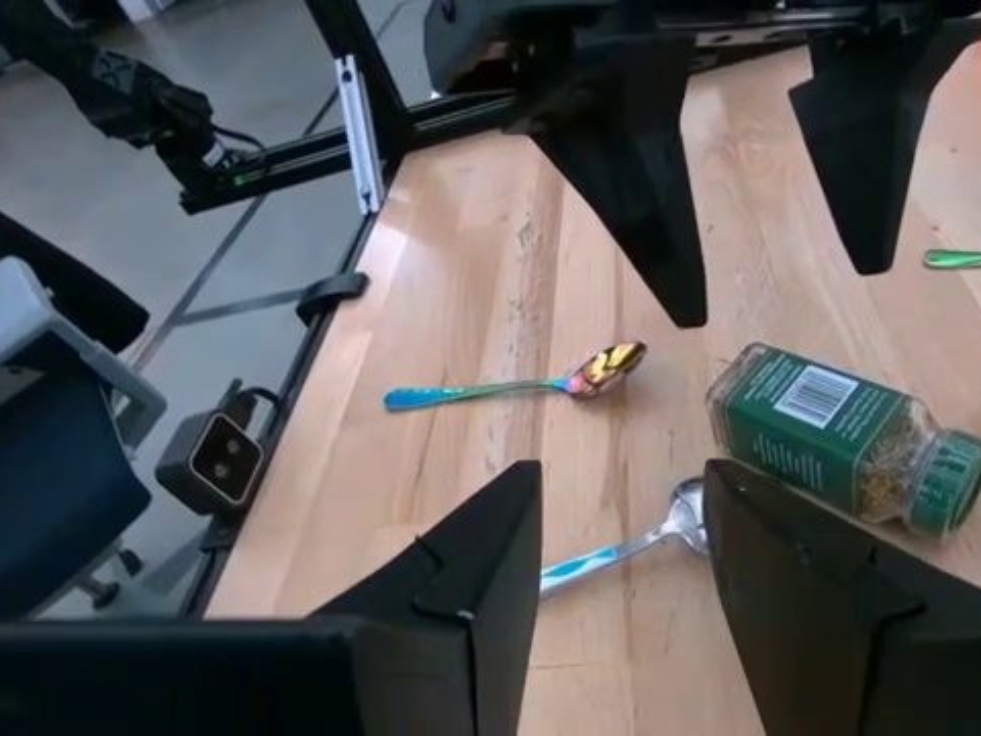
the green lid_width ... 0.9 in.
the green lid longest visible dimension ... 1.6 in.
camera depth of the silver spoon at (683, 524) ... 11.5 in.
